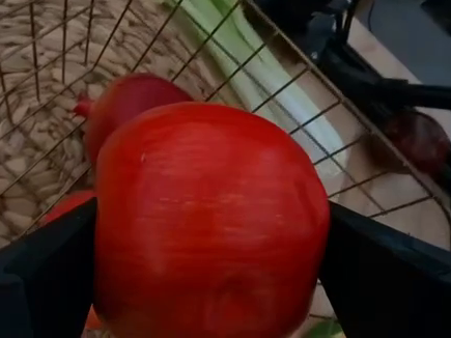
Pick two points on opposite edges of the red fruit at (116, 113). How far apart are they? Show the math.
Real size ≈ 6.0 cm
Opposite edges: (86, 133), (166, 80)
Size in the image = √((166 − 86)² + (133 − 80)²) = 96 px
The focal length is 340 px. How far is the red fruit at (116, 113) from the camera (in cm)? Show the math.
Distance = focal length × real size / size in the image = 340 × 6.0 / 96 = 21.2 cm
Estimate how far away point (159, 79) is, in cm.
21.7
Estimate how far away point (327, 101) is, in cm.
43.2
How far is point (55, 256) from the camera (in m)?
0.069
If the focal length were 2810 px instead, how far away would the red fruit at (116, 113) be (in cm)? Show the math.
Distance = focal length × real size / size in the image = 2810 × 6.0 / 96 = 175.6 cm
